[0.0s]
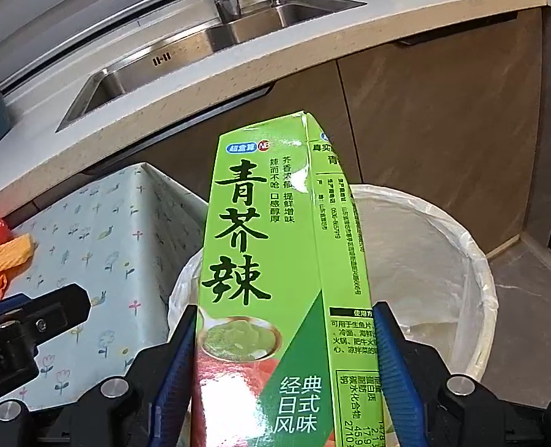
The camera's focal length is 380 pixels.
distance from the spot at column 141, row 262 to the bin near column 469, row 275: 27.4 centimetres
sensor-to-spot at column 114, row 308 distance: 29.1 centimetres
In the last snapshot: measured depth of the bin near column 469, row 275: 25.4 centimetres
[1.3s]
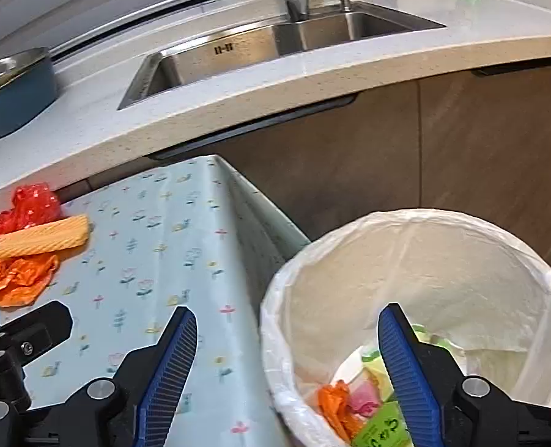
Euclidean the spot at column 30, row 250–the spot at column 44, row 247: 1.8 centimetres
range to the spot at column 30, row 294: 34.4 centimetres
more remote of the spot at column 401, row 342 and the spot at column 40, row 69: The spot at column 40, row 69
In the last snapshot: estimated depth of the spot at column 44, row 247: 36.7 centimetres
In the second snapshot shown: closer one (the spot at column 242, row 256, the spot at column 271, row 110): The spot at column 242, row 256
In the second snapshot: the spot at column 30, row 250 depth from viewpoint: 36.1 centimetres
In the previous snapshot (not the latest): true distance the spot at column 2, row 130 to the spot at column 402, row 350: 101.1 centimetres
